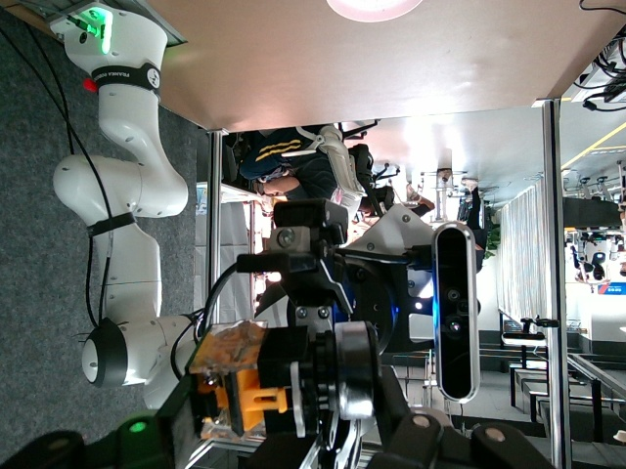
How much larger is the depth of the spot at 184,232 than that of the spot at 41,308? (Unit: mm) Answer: ~573 mm
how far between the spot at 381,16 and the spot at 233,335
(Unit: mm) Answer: ~785 mm
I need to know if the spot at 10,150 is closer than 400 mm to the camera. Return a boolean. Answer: false
